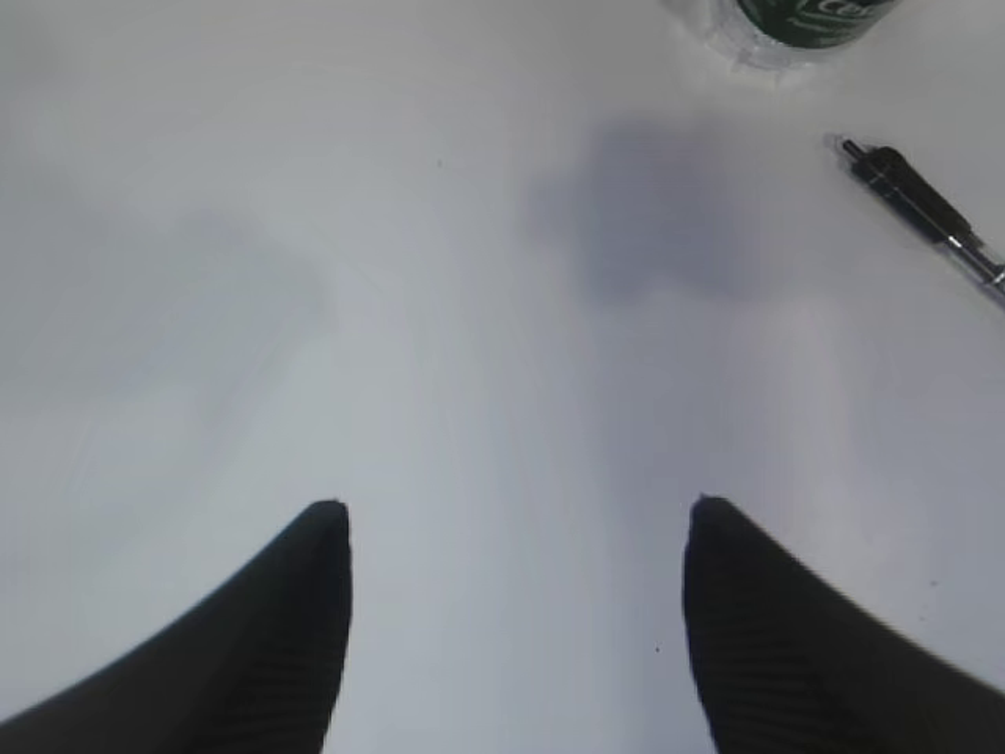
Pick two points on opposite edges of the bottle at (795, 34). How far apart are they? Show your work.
Physical size ~ 5.1 cm
Edge pixels: (715, 34), (862, 34)
Size in pixels = 862 - 715 = 147 px
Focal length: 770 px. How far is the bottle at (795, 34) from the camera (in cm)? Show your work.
Distance from the camera = focal length * physical size / size in pixels = 770 * 5.1 / 147 = 26.7 cm
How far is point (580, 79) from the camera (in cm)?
28.9
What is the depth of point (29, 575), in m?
0.278
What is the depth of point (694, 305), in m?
0.289
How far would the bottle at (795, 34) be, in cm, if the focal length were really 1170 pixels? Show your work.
Distance from the camera = focal length * physical size / size in pixels = 1170 * 5.1 / 147 = 40.6 cm
